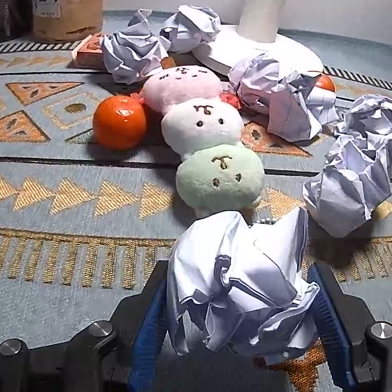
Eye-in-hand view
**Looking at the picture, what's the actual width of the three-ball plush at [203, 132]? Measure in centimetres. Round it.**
5

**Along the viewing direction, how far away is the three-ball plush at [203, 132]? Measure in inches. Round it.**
7

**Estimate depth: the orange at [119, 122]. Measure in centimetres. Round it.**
19

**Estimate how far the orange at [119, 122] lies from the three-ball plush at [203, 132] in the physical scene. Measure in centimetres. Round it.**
6

